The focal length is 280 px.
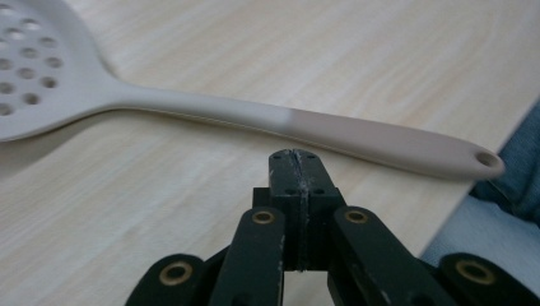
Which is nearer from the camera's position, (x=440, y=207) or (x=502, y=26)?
(x=440, y=207)

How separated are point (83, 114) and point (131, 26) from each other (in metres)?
0.097

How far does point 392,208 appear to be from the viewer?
0.199 meters

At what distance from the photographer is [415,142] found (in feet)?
0.664

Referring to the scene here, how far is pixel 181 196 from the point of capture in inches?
7.57

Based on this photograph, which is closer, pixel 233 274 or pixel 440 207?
pixel 233 274

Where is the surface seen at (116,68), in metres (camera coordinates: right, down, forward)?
(-0.128, -0.071, 0.228)

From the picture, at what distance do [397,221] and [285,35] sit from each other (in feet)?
0.614

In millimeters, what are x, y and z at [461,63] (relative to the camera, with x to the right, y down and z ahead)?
(184, -87, 263)

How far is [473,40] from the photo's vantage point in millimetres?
278

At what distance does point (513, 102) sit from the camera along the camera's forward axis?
0.825 feet

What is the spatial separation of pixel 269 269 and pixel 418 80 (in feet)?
0.819

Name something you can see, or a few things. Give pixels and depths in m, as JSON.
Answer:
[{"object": "handle", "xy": [357, 134], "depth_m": 0.201}]

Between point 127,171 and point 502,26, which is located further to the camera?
point 502,26

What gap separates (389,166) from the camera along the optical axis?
211 mm

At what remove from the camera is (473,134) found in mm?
232

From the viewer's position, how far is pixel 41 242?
174 millimetres

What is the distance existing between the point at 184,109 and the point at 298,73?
0.338 ft
